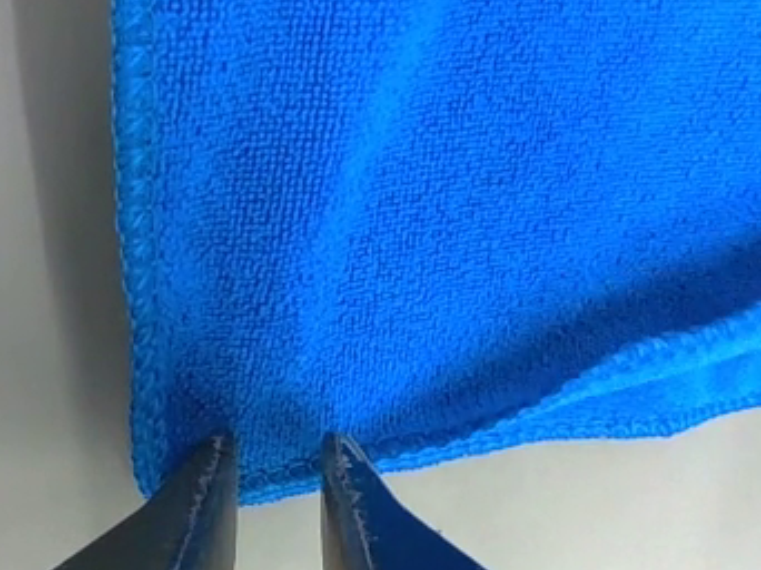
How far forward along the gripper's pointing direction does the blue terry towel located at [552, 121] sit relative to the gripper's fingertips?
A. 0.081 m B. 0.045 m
B
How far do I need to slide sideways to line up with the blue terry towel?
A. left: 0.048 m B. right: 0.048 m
B
